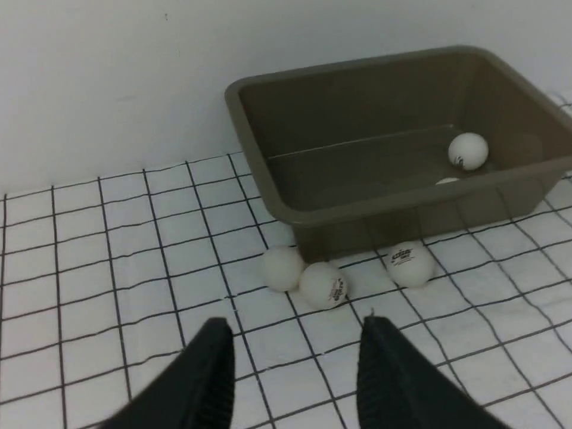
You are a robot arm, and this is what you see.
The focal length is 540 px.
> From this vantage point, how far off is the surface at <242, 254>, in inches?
about 19.8 inches
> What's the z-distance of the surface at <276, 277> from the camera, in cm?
about 46.0 centimeters
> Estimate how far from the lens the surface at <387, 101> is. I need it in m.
about 0.577 meters
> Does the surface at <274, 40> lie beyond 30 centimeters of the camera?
yes
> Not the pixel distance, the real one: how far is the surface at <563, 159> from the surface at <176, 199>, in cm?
about 36.5 centimeters
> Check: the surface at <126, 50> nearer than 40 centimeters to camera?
no
